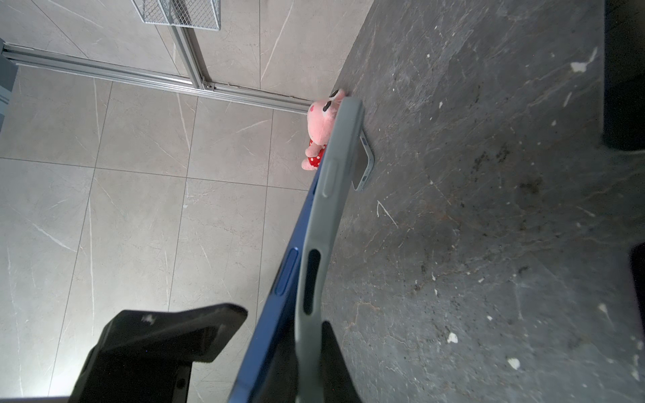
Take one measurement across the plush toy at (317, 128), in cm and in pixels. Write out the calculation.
Real span ~ 19.4 cm
Edges: (303, 168), (328, 99)
Apparent span = sqrt((328 - 303)**2 + (168 - 99)**2) = 73 px
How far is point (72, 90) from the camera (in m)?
0.687
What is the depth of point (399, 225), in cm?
29.7
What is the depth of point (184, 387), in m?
0.154
